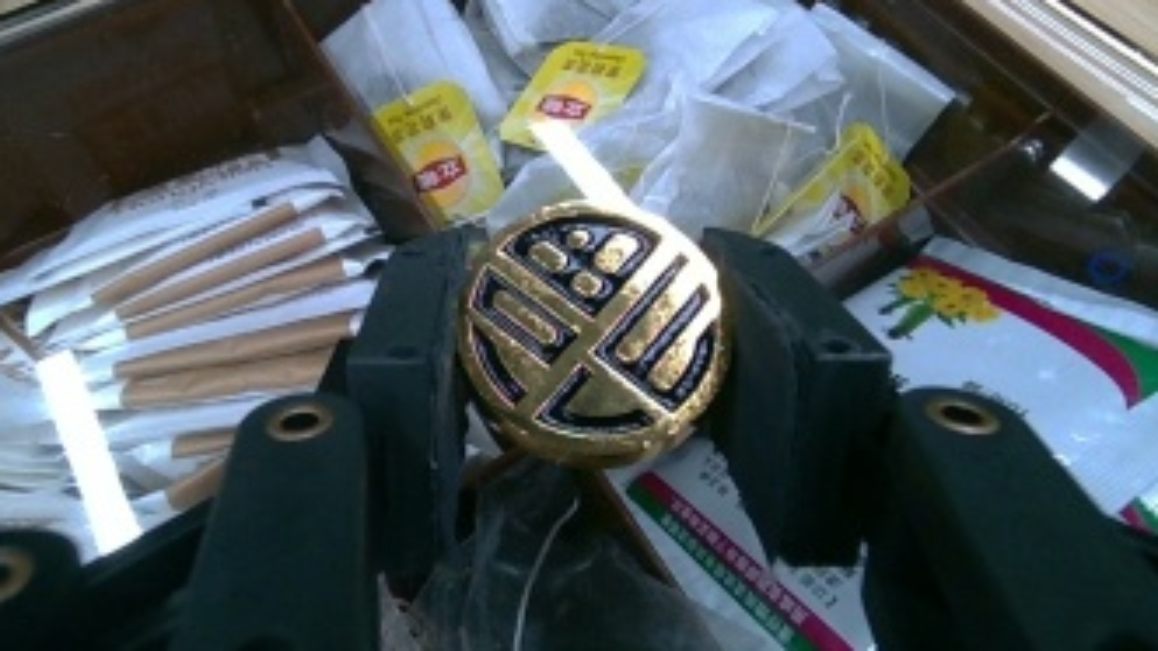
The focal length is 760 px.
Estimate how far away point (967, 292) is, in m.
0.163
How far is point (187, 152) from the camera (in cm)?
19.7
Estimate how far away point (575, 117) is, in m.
0.170
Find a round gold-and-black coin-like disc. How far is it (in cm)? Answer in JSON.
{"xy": [592, 334], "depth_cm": 8.7}
